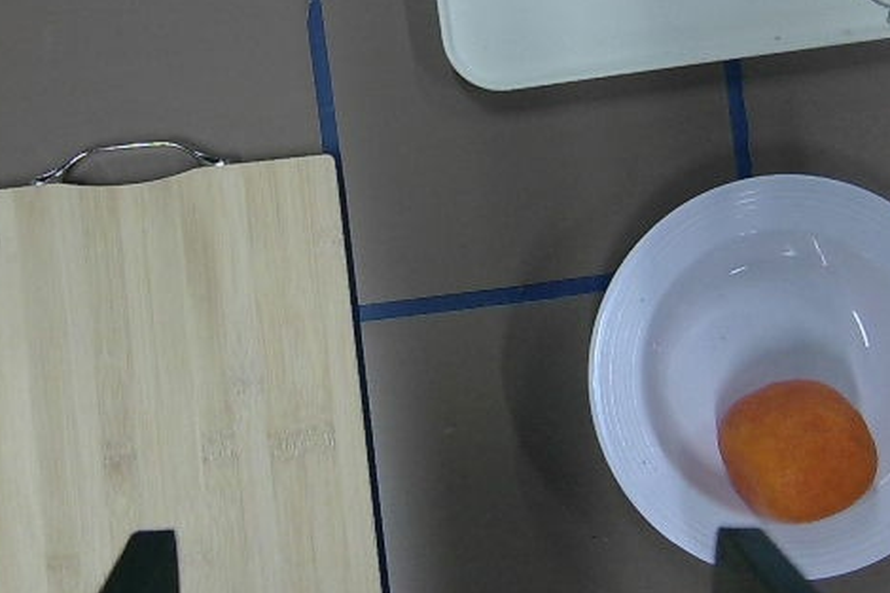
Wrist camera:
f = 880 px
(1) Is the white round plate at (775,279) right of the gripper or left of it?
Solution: right
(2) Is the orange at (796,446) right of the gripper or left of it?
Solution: right
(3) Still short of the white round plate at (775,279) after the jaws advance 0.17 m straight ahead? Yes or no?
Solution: yes
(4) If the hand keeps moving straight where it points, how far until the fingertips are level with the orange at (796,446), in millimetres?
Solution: 282 mm
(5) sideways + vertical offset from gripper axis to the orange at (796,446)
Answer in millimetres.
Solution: 203 mm to the right, then 82 mm down
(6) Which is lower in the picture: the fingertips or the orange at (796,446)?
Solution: the fingertips
